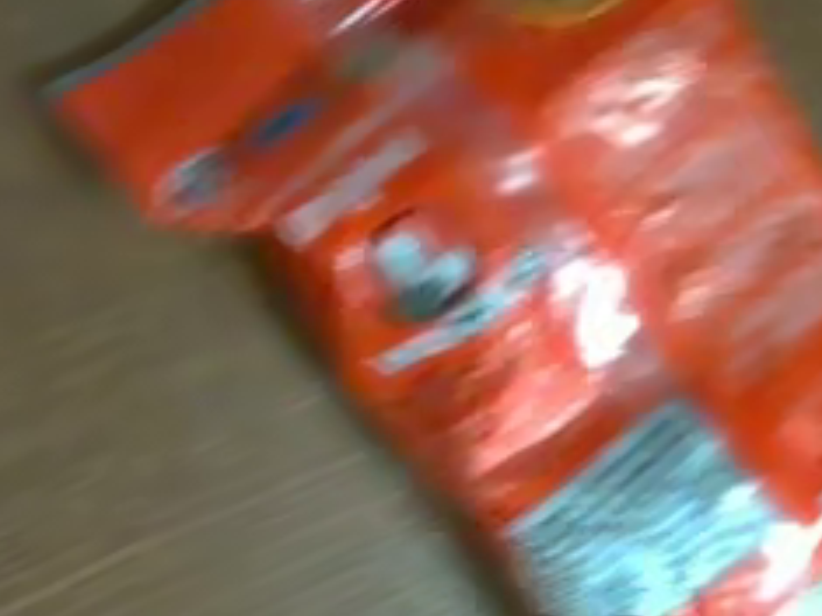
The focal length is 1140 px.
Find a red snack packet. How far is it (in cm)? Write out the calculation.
Pixel: (459, 103)
Endpoints: (365, 401), (760, 50)
Size in pixels = √((760 - 365)² + (401 - 50)²) = 528 px
Real size ≈ 9.6 cm
Distance = focal length × real size / size in pixels = 1140 × 9.6 / 528 = 20.7 cm
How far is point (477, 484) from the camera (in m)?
0.197
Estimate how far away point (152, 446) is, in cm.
19.3
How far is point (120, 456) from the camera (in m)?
0.191
